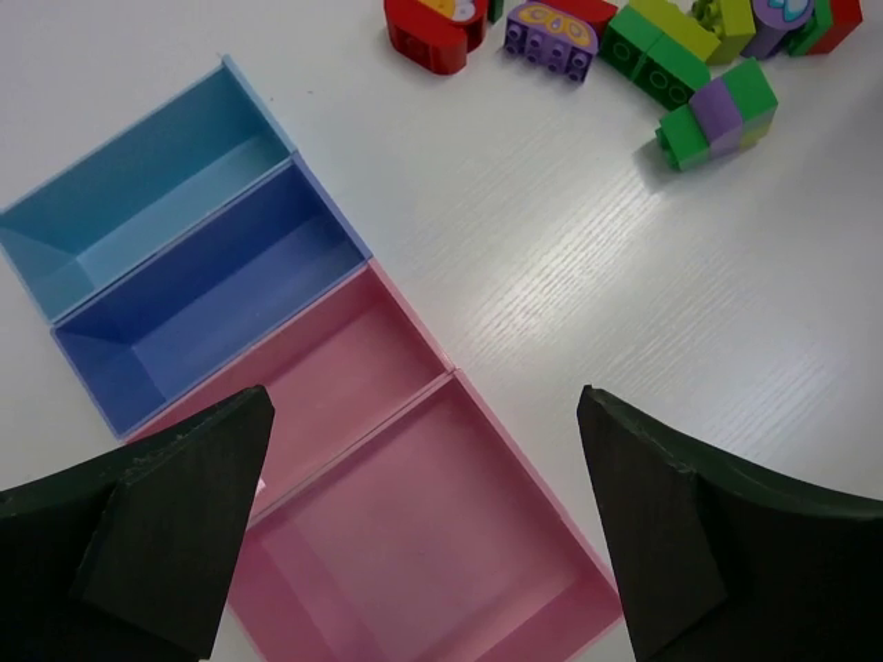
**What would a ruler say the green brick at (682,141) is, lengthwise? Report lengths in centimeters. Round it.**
4 cm.

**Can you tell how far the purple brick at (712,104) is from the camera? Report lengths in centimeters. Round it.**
32 cm.

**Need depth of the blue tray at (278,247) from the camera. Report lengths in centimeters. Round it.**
36 cm.

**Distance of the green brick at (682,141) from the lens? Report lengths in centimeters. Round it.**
34 cm.

